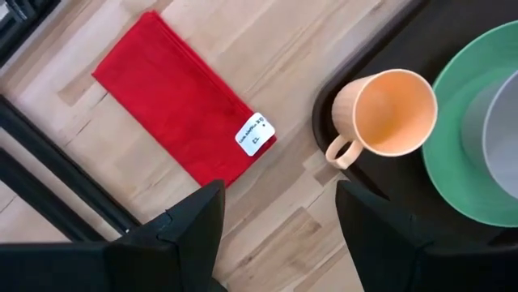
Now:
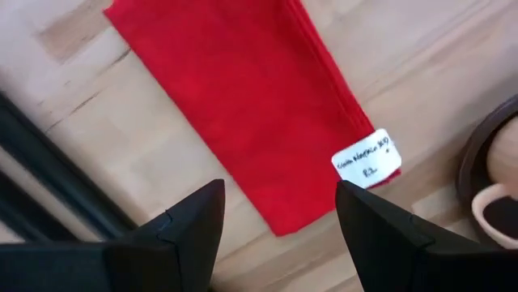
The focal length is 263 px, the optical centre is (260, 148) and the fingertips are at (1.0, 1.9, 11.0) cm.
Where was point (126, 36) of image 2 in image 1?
[104, 84]
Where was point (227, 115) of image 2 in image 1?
[166, 120]
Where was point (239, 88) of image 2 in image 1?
[170, 102]
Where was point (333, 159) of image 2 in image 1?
[235, 138]
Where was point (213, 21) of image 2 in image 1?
[149, 68]
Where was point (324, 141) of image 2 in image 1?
[227, 127]
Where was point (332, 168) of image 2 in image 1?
[236, 143]
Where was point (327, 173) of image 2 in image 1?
[234, 147]
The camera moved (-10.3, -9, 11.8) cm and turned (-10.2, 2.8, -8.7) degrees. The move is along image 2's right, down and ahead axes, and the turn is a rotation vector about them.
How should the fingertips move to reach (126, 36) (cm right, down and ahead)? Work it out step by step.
In image 1: (104, 84)
Lens distortion: small
Without the rotation = (104, 84) rotated by (10.2, -2.8, 8.7) degrees = (90, 2)
Disparity in x = 90 - 126 = -36 px
Pixels from centre = 90 - 260 = -170 px
Depth = (focal length * move right - pixels from centre * move ahead) / disparity = (263 * (-10.3) - (-170) * 11.8) / (-36) = (-2708.9 - (-2006)) / (-36) = -702.9 / (-36) = 19.5 cm
Right of the camera ~ -10.1 cm
Down from the camera ~ -8.4 cm
From the fingertips = (right, down, depth) - fingertips = (-10.1, -8.4, 19.5) - (1.0, 1.9, 11.0) = (-11.1, -10.3, 8.5) cm
Between the fingers? no
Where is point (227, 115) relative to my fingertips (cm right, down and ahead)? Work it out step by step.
In image 1: (166, 120)
Lens distortion: small
Without the rotation = (166, 120) rotated by (10.2, -2.8, 8.7) degrees = (156, 54)
Disparity in x = 156 - 227 = -71 px
Pixels from centre = 156 - 260 = -104 px
Depth = (focal length * move right - pixels from centre * move ahead) / disparity = (263 * (-10.3) - (-104) * 11.8) / (-71) = (-2708.9 - (-1227.2)) / (-71) = -1481.7 / (-71) = 20.9 cm
Right of the camera = (x - centre x) * depth / focal length = (227 - 260) * 20.9 / 263 = -2.6 cm
Down from the camera = (y - centre y) * depth / focal length = (115 - 148) * 20.9 / 263 = -2.6 cm
From the fingertips = (right, down, depth) - fingertips = (-2.6, -2.6, 20.9) - (1.0, 1.9, 11.0) = (-3.6, -4.5, 9.9) cm
Between the fingers? no
